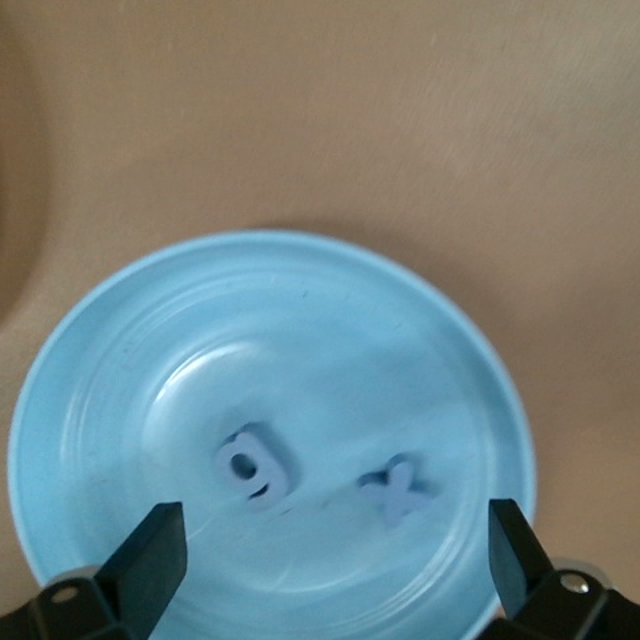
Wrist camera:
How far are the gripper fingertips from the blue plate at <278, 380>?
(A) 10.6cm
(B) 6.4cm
B
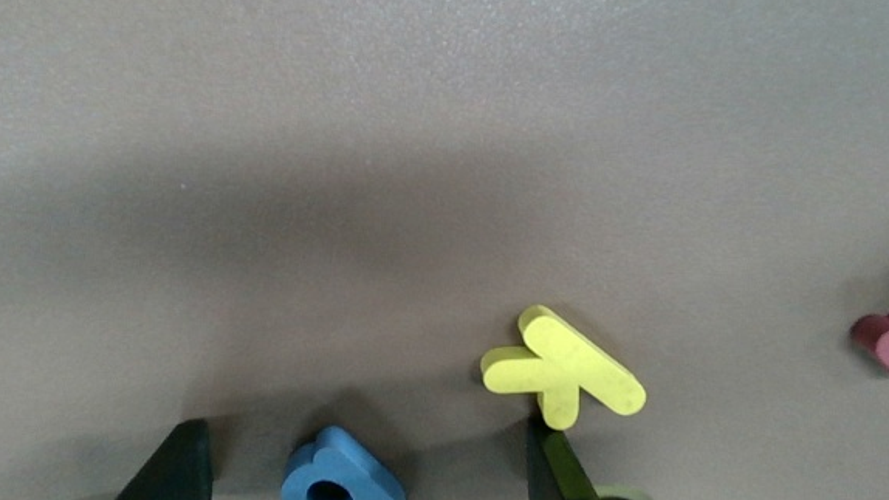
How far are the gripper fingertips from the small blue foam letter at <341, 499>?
2.1cm
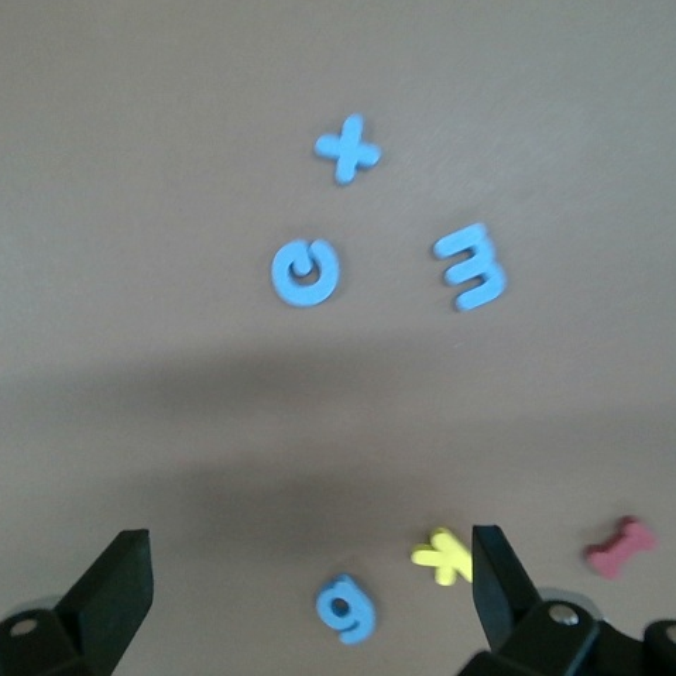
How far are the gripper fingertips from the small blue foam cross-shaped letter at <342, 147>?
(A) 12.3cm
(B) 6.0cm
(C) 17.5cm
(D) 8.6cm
C
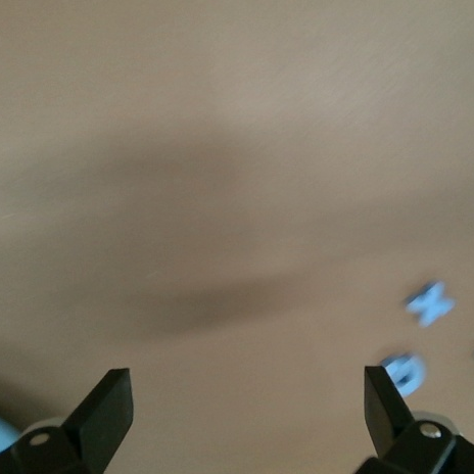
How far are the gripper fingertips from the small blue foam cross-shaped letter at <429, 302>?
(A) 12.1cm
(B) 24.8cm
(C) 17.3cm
C
